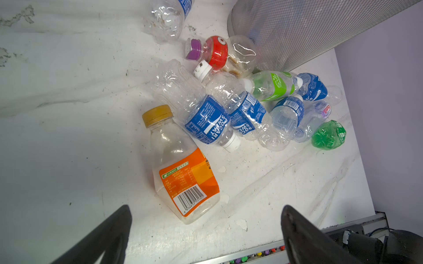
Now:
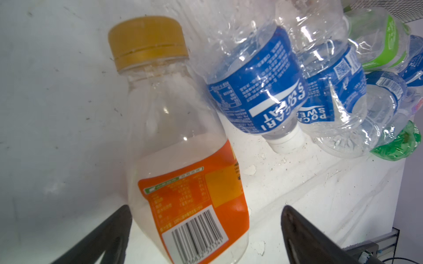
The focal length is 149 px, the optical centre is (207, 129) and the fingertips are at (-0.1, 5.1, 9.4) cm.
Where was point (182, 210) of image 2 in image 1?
[181, 187]
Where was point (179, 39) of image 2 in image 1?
[169, 110]
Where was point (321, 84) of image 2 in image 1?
[240, 113]
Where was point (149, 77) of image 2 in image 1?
[159, 126]
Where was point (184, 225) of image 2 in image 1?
[184, 193]
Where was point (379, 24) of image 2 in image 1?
[265, 79]
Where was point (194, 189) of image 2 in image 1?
[186, 176]
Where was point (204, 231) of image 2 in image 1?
[193, 194]
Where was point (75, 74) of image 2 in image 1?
[125, 133]
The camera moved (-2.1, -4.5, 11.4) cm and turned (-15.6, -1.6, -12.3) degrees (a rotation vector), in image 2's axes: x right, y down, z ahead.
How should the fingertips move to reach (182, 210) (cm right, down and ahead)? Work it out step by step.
Match in image 1: (181, 187)
Lens distortion: small
Without the rotation = (181, 187) rotated by (15.6, 1.6, 12.3) degrees = (180, 138)
Disparity in y = 138 − 210 = -72 px
Pixels from centre = 138 − 129 = 9 px
Depth = (focal length × move down − pixels from centre × move ahead) ÷ disparity = (149 × (-4.5) − 9 × 11.4) ÷ (-72) = (-670.5 − 102.6) ÷ (-72) = -773.1 ÷ (-72) = 10.7 cm
Right of the camera ≈ -1.8 cm
Down from the camera ≈ 5.4 cm
Offset = (right, down, depth) − fingertips = (-1.8, 5.4, 10.7) − (-0.1, 5.1, 9.4) = (-1.7, 0.3, 1.3) cm
Would closing now pinch that exact spot? maybe
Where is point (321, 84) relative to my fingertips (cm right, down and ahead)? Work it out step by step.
Match in image 1: (240, 113)
Lens distortion: small
Without the rotation = (240, 113) rotated by (15.6, 1.6, 12.3) degrees = (254, 78)
Disparity in x = 254 − 321 = -67 px
Pixels from centre = 254 − 207 = 47 px
Depth = (focal length × move right − pixels from centre × move ahead) ÷ disparity = (149 × (-2.1) − 47 × 11.4) ÷ (-67) = (-312.9 − 535.8) ÷ (-67) = -848.7 ÷ (-67) = 12.7 cm
Right of the camera ≈ 9.7 cm
Down from the camera ≈ -3.6 cm
Offset = (right, down, depth) − fingertips = (9.7, -3.6, 12.7) − (-0.1, 5.1, 9.4) = (9.8, -8.7, 3.3) cm
Would closing now pinch that exact spot? no
